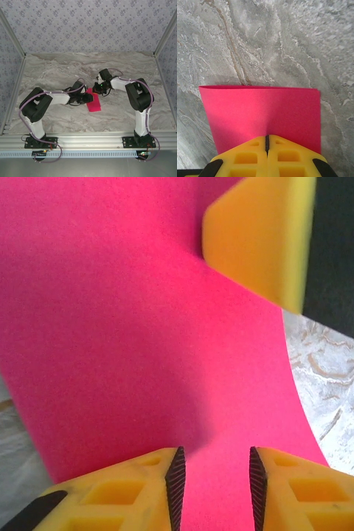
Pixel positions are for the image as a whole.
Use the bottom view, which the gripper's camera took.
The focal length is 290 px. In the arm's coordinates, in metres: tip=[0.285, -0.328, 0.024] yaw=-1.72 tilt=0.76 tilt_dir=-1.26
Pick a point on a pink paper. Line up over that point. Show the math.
Pink paper: pixel (121, 325)
Going straight down, the gripper lands at: (202, 454)
Error right in the image ≈ -0.026 m
Error up in the image ≈ 0.045 m
Image right, in the arm's axes = (cos(yaw), sin(yaw)) = (cos(-1.72), sin(-1.72)) = (-0.149, -0.989)
Image up, in the arm's axes = (-sin(yaw), cos(yaw)) = (0.989, -0.149)
Move = error right · image right + error up · image up = -0.026 · (-0.149, -0.989) + 0.045 · (0.989, -0.149) = (0.048, 0.019) m
New position = tip + move = (0.285, -0.328) + (0.048, 0.019) = (0.333, -0.309) m
Distance to move = √(0.048² + 0.019²) = 0.052 m
Lined up to begin with (within 0.02 m)? 0.052 ≥ 0.02, so no
